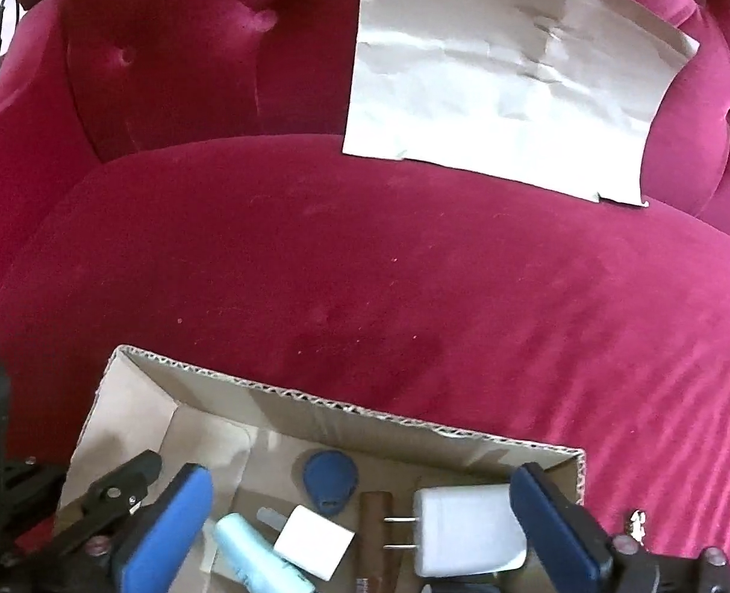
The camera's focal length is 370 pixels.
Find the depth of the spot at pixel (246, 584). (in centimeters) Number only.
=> 12.4
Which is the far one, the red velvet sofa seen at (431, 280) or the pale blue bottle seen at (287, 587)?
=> red velvet sofa
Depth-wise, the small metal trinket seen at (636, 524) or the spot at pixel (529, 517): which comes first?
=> spot at pixel (529, 517)
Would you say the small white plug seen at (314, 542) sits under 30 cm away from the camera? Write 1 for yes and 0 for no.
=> 1
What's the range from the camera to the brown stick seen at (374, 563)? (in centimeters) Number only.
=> 13.4
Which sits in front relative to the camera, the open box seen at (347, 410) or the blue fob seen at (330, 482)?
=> open box
